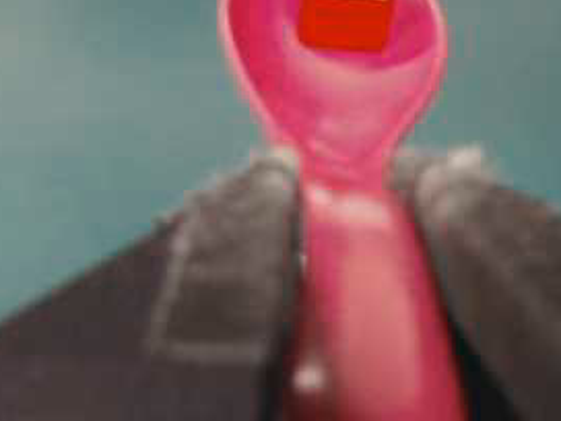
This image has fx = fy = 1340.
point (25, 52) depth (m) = 0.53
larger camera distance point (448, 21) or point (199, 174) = point (448, 21)
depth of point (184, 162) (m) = 0.50
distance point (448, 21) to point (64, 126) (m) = 0.18
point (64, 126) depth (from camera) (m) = 0.50
